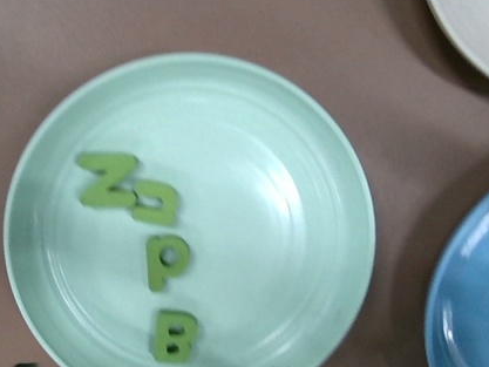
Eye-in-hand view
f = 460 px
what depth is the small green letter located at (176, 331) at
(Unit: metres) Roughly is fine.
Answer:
Close to 0.27 metres.
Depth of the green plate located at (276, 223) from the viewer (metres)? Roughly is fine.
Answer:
The depth is 0.26 metres.
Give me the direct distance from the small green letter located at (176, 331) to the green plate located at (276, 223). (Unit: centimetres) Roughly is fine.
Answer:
roughly 9 centimetres
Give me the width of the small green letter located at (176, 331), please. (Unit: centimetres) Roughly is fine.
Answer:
Probably around 2 centimetres.
